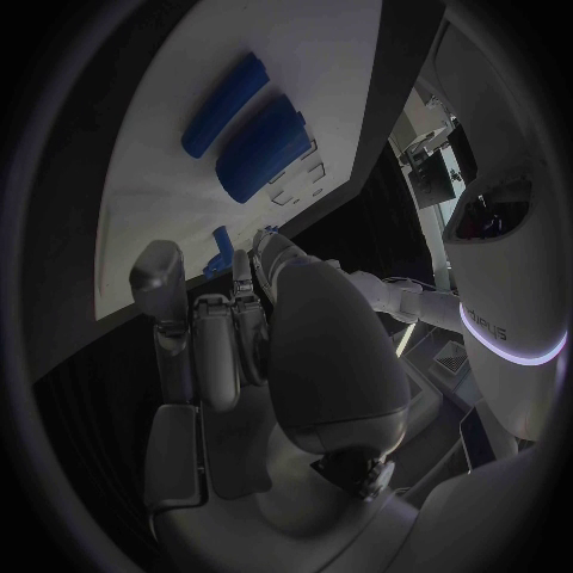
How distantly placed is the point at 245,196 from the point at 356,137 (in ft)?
0.58

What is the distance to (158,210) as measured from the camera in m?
0.10

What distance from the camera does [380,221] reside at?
3.796 feet

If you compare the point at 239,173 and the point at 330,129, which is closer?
the point at 239,173

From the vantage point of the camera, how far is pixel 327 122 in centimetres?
11.8

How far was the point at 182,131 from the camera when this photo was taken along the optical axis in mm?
62

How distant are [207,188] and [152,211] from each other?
49mm

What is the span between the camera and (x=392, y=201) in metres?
1.09

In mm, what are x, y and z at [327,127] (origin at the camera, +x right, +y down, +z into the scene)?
(44, -124, 125)

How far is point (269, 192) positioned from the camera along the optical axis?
0.547 feet

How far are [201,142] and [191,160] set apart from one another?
0.092ft

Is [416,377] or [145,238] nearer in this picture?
[145,238]

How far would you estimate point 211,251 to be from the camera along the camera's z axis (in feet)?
0.85

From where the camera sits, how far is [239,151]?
0.08m

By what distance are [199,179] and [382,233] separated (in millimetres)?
1423

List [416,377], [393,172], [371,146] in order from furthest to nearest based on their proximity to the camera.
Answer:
[416,377] > [393,172] > [371,146]

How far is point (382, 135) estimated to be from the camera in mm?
188

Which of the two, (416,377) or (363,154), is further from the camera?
(416,377)

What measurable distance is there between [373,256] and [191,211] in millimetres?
1344

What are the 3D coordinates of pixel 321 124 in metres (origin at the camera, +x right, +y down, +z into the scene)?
(0.036, -0.119, 0.118)

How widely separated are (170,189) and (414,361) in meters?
2.84

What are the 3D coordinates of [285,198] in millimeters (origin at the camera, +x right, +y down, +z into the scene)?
(4, -88, 194)

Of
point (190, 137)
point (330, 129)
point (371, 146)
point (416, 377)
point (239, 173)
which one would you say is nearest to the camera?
point (190, 137)
